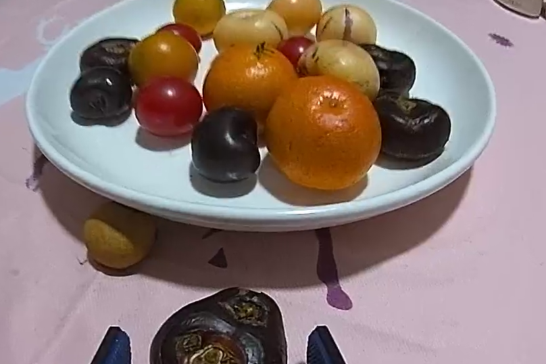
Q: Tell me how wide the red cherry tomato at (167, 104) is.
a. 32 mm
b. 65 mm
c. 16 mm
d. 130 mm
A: a
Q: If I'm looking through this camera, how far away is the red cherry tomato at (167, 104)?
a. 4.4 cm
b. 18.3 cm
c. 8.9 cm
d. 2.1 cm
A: b
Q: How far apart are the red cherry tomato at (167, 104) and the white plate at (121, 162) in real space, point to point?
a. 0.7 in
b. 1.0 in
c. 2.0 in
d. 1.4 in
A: d
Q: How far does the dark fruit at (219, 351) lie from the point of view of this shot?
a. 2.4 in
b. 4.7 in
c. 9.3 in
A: b
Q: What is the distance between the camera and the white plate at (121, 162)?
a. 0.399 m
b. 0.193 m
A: b
